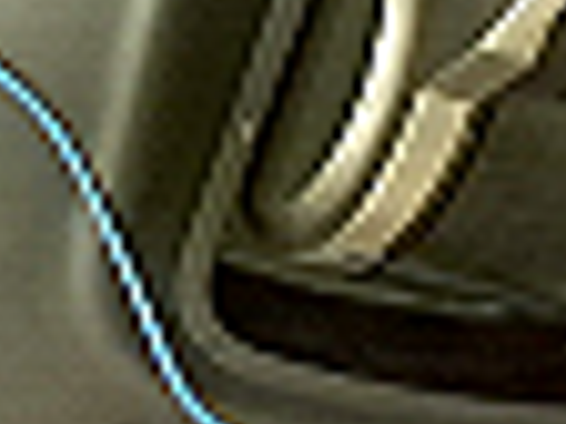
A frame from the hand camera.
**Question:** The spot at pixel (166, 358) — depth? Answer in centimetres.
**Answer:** Approximately 29.3 centimetres

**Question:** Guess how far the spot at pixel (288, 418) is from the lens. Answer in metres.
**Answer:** Approximately 0.346 metres

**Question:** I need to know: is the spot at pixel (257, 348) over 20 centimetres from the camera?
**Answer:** Yes

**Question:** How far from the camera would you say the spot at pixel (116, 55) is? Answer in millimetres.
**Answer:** Approximately 291 millimetres

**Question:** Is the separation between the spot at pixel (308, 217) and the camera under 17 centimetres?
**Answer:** No

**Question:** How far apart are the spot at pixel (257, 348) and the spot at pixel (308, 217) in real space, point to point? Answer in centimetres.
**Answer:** Approximately 7.0 centimetres

